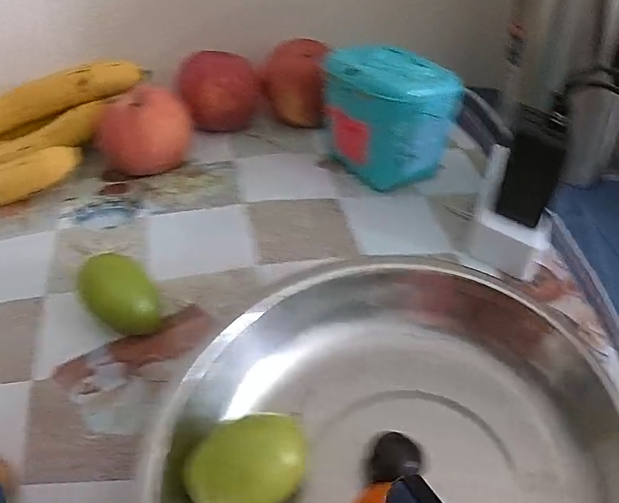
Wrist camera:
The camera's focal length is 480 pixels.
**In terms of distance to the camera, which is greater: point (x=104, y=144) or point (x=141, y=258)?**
point (x=104, y=144)

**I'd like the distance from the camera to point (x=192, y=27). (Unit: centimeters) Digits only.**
42.3

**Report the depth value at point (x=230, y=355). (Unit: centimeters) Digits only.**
21.1

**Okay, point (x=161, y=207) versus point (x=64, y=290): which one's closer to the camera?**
point (x=64, y=290)

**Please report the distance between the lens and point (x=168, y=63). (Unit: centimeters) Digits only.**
43.8

